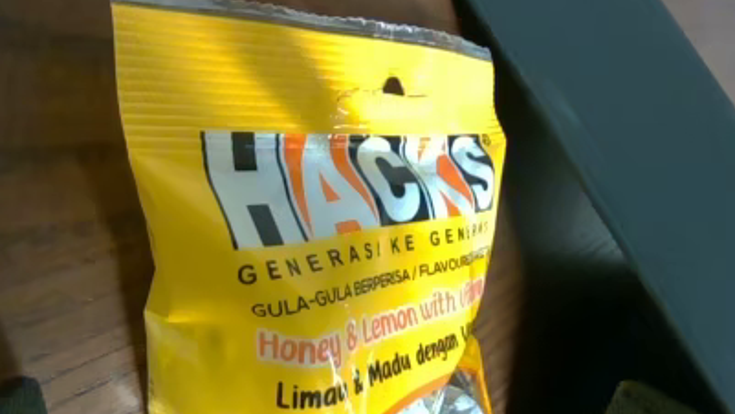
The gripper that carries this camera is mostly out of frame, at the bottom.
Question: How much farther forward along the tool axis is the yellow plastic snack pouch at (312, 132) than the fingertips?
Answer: Around 0.038 m forward.

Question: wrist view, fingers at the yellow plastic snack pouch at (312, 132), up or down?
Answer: Up, as the camera sees it.

